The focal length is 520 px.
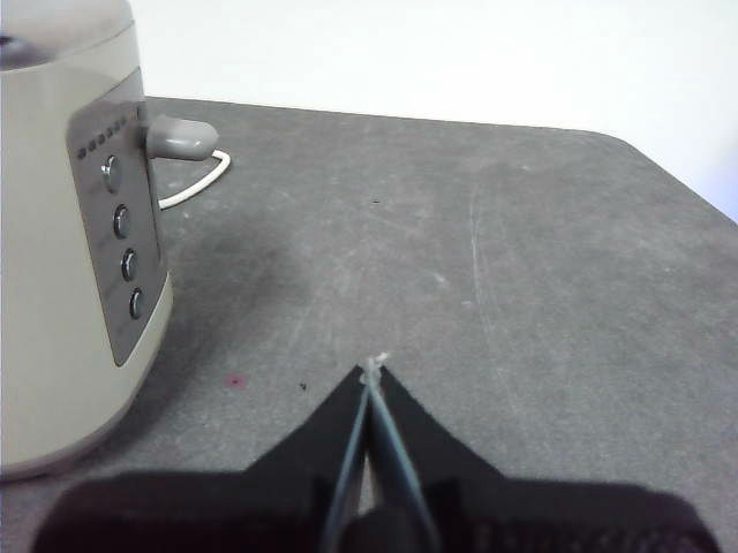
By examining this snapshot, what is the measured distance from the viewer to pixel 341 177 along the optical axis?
0.55 m

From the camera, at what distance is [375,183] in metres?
0.55

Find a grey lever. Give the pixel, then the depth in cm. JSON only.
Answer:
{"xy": [179, 138], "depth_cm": 24.0}

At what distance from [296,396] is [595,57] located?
0.65m

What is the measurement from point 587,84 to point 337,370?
0.62 meters

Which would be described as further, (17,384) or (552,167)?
(552,167)

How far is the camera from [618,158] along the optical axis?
688mm

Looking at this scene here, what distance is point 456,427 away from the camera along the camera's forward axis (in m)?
0.28

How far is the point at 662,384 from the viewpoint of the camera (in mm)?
325

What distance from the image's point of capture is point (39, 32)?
0.16 metres

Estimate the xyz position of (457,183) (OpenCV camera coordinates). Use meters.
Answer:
(0.086, -0.099, 0.564)

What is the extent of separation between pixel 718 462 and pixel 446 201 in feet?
1.06

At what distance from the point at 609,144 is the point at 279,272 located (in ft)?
1.83

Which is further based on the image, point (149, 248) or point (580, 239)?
point (580, 239)

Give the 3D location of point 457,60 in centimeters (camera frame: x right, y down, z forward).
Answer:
(10.8, -29.4, 71.5)

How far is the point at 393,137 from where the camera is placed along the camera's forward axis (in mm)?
675

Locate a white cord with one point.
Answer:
(197, 186)

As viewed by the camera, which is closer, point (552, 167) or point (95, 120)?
point (95, 120)

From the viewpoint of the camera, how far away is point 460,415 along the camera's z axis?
0.29 metres
